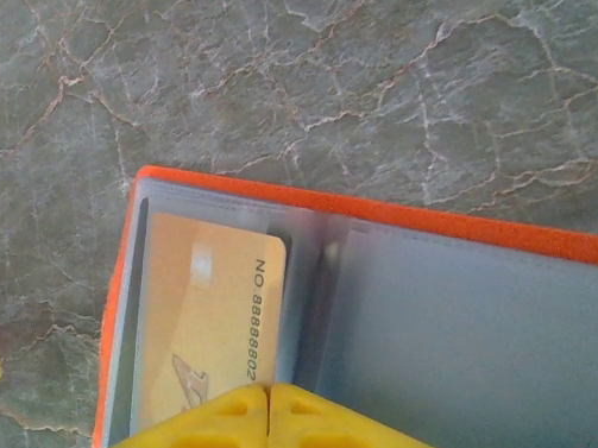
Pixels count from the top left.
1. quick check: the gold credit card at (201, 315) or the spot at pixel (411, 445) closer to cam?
Out of the gold credit card at (201, 315) and the spot at pixel (411, 445), closest to the camera is the spot at pixel (411, 445).
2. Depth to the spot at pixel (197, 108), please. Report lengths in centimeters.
From the viewpoint of this photo, the spot at pixel (197, 108) is 13.7 cm away.
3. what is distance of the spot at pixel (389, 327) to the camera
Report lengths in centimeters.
The camera is separated from the spot at pixel (389, 327) by 10.4 cm.
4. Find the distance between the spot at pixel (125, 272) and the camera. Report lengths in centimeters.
Seen from the camera, the spot at pixel (125, 272) lies at a depth of 13.7 cm.
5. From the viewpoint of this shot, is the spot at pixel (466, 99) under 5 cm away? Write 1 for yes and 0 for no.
0
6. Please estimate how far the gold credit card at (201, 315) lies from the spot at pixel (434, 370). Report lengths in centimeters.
The estimated distance from the spot at pixel (434, 370) to the gold credit card at (201, 315) is 5.4 cm.
